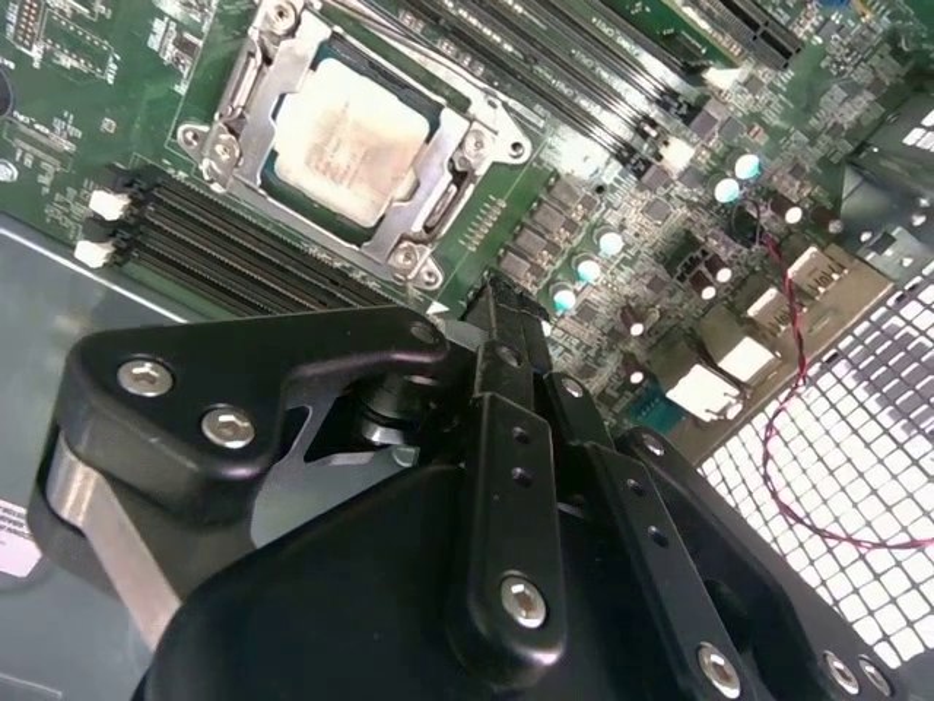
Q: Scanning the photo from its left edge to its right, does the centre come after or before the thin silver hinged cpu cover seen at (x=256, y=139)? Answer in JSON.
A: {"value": "after"}
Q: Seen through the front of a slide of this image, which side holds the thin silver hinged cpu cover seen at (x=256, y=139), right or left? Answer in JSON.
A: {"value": "left"}
